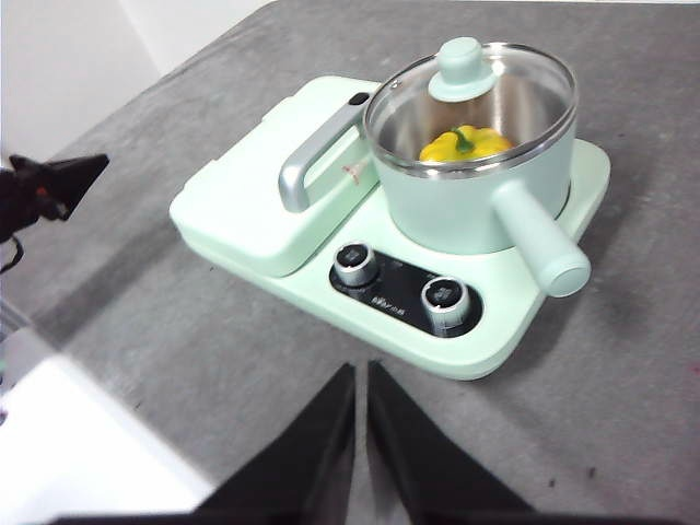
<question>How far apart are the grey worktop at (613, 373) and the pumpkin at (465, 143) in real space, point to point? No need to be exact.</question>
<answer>~204 millimeters</answer>
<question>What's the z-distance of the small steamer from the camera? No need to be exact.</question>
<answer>Estimated at 355 millimeters.</answer>
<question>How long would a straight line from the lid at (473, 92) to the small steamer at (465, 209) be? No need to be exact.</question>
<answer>~83 millimeters</answer>
